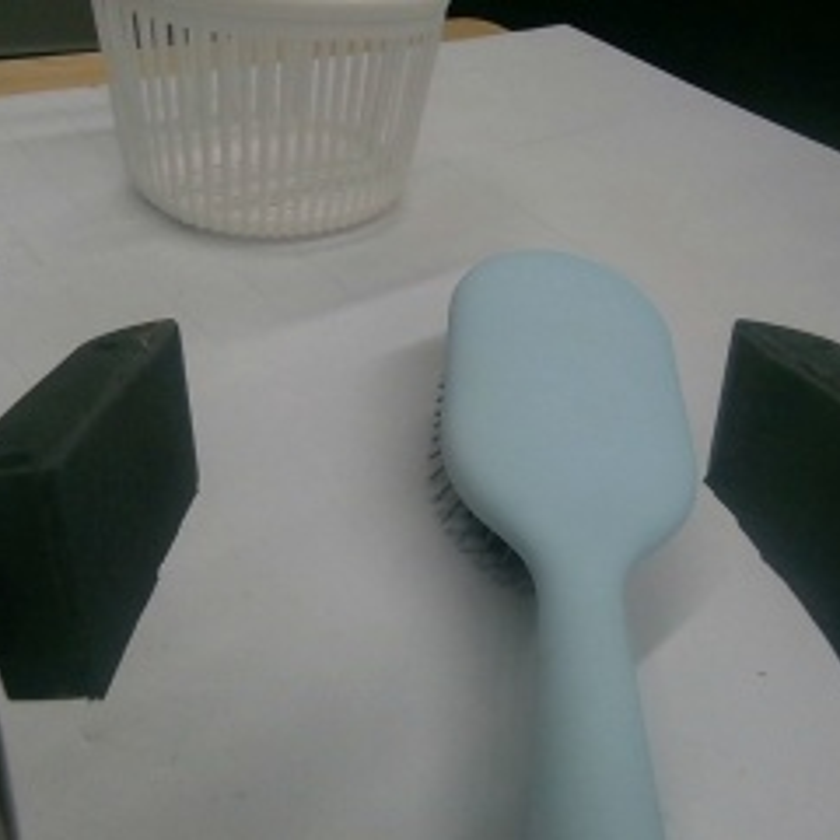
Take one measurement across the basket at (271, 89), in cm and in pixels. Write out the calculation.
Real size ≈ 12.0 cm
Edge pixels: (117, 119), (418, 119)
Size in the image = 418 − 117 = 301 px
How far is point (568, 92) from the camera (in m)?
0.516
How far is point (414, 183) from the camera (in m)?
0.380
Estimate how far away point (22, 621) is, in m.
0.074
